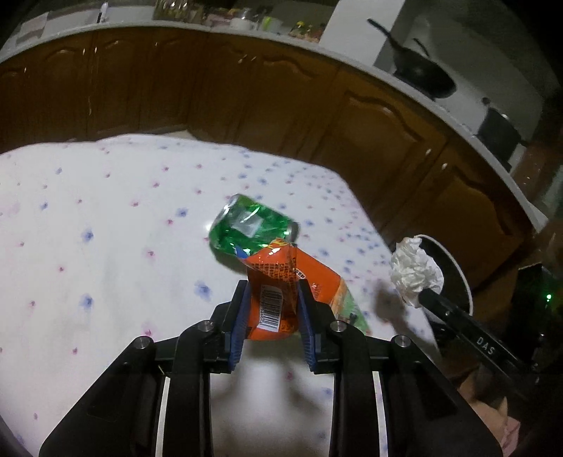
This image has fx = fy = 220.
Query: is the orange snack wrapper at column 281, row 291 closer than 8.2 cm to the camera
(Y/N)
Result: N.
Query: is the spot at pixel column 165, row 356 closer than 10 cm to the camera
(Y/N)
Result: Y.
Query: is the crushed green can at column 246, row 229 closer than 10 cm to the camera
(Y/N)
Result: N.
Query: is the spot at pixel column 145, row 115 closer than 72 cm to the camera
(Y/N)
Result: N.
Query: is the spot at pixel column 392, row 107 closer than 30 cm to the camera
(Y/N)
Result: N.
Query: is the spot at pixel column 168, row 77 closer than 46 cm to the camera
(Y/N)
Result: N.
